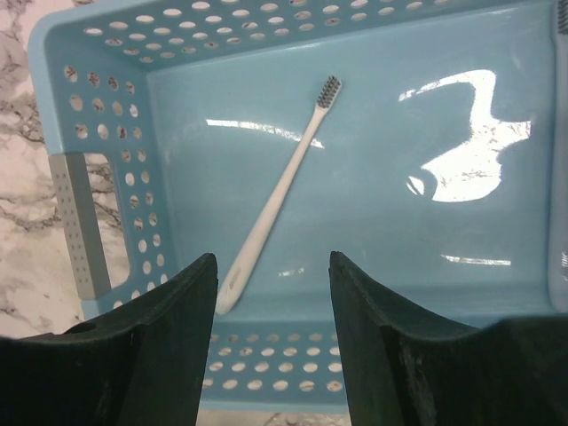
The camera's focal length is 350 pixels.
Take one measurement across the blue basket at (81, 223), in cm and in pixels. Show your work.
True span ≈ 28.5 cm
Opposite edges: (59, 205), (549, 205)
Span in pixels = 549 - 59 = 490 px
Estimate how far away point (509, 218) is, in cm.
21.9
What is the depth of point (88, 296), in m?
0.189
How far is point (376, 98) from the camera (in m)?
0.221
